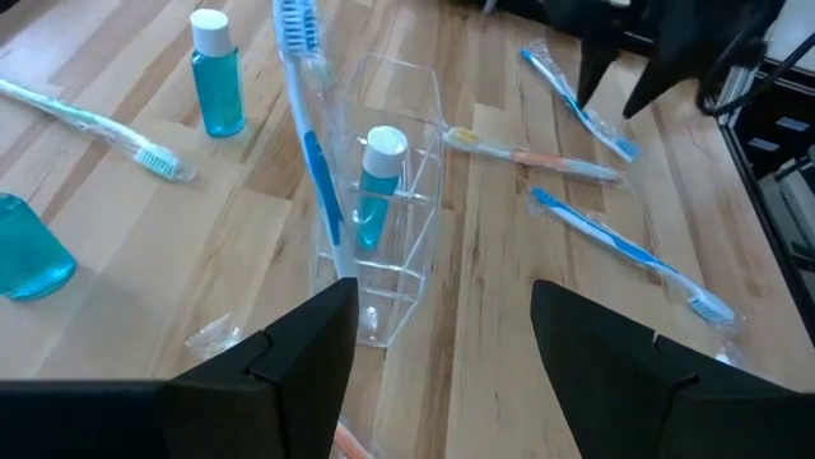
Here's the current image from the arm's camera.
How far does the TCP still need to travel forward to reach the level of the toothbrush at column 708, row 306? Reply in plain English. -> About 192 mm.
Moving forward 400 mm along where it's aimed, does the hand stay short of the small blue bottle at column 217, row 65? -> Nope
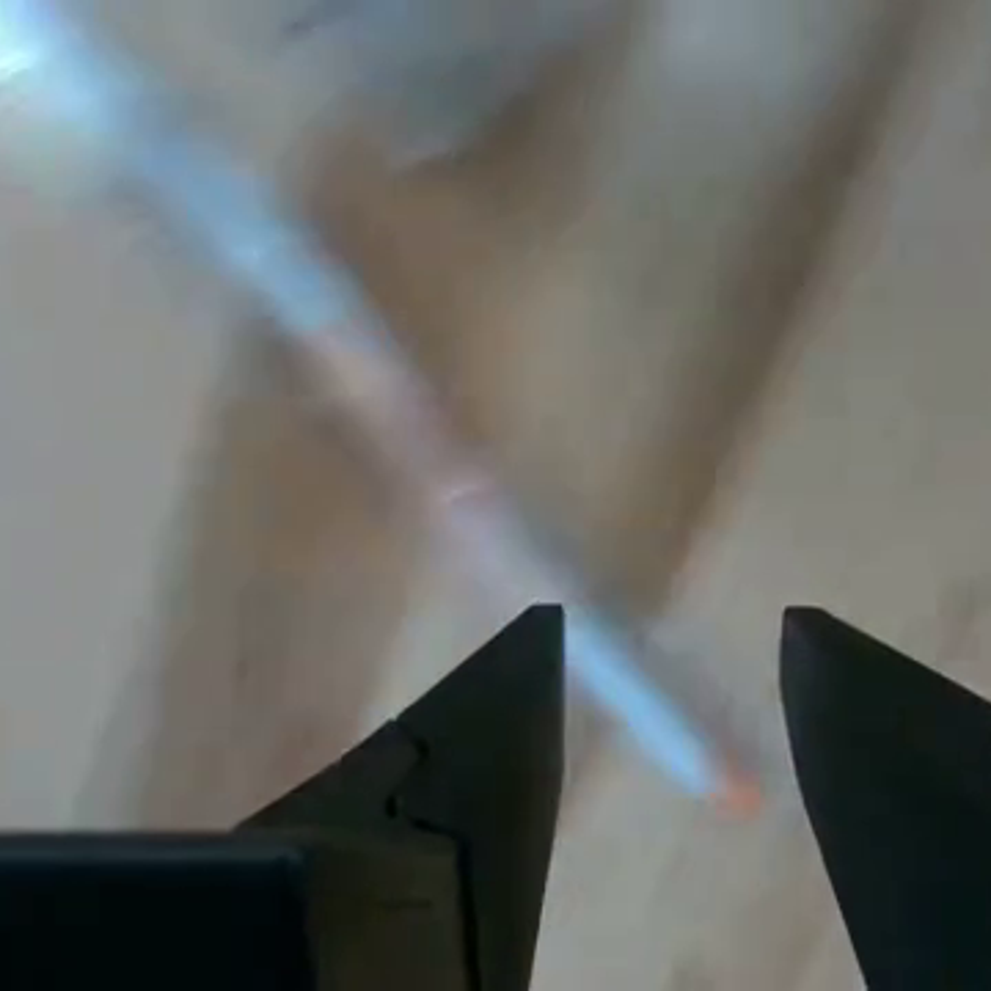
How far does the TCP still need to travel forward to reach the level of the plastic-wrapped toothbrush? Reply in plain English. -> About 57 mm.
